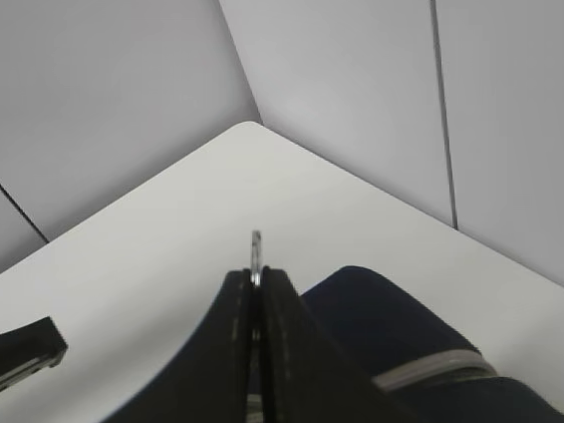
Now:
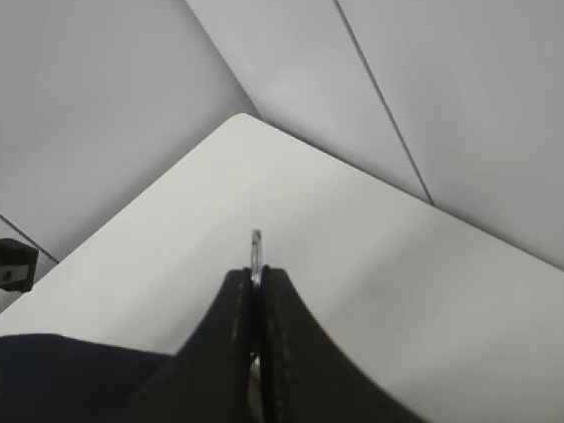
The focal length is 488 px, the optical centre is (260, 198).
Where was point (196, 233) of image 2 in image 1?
[215, 228]
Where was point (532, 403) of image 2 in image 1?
[551, 387]
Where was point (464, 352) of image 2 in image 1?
[493, 347]
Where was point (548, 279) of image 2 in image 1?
[556, 295]
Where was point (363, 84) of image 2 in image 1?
[424, 120]
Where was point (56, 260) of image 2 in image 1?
[46, 240]
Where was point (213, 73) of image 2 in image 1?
[227, 80]
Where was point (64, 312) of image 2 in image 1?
[68, 291]
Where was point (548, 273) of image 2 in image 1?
[555, 290]
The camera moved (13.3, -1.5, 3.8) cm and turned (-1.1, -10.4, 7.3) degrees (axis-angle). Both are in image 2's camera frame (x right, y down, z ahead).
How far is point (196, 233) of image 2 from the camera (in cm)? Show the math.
Match in image 1: (215, 228)
Lens distortion: small
Corrected for the turn = (215, 228) rotated by (1.1, 10.4, -7.3) degrees = (307, 218)
Parallax in x = 307 − 196 = 111 px
Pixels from centre = 307 − 260 = 47 px
Depth = (focal length × move right − pixels from centre × move ahead) / parallax = (488 × 13.3 − 47 × 3.8) / 111 = (6490.4 − 178.6) / 111 = 6311.8 / 111 = 56.9 cm
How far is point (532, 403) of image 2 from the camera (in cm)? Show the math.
Match in image 1: (551, 387)
Lens distortion: small
Corrected for the turn = (551, 387) rotated by (1.1, 10.4, -7.3) degrees = (710, 353)
Parallax in x = 710 − 532 = 178 px
Pixels from centre = 710 − 260 = 450 px
Depth = (focal length × move right − pixels from centre × move ahead) / parallax = (488 × 13.3 − 450 × 3.8) / 178 = (6490.4 − 1710) / 178 = 4780.4 / 178 = 26.9 cm
